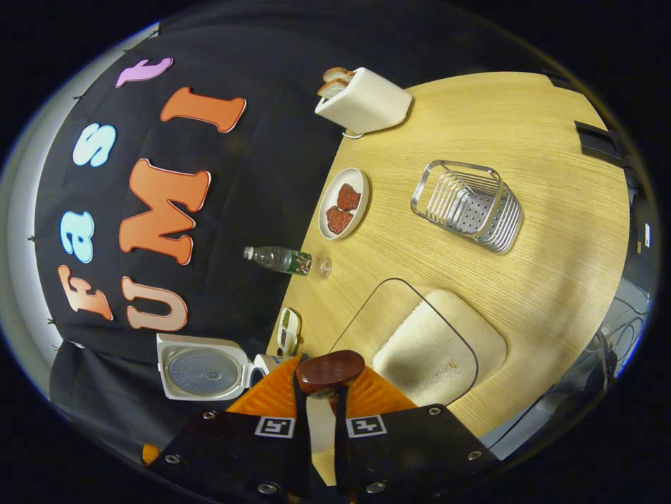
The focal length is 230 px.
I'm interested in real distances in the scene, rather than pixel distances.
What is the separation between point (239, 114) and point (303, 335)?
0.83 meters

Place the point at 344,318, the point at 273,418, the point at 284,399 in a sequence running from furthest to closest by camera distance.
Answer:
the point at 344,318 > the point at 284,399 > the point at 273,418

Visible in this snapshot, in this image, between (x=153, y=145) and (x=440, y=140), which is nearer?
(x=440, y=140)

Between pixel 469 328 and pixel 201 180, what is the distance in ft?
2.61

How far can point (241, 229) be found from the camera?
73.4 centimetres

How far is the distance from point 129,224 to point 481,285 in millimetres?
961

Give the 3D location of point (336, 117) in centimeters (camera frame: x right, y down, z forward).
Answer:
(0.8, -36.8, 45.4)

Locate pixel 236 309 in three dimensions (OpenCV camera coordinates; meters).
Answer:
(-0.410, 0.273, 0.845)

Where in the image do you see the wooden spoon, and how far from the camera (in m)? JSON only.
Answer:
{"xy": [330, 371], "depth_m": 0.099}

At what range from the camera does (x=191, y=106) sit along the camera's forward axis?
18.92 inches

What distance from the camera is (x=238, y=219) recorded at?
0.72 meters

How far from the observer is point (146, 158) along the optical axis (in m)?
0.48

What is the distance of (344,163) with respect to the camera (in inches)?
25.11

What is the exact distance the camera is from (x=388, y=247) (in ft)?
1.31

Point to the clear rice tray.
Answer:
(422, 343)

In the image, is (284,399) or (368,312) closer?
(284,399)

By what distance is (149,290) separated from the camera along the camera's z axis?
0.65m

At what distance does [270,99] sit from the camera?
1.911 ft

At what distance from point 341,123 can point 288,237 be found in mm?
493

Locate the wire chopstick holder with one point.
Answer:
(469, 206)
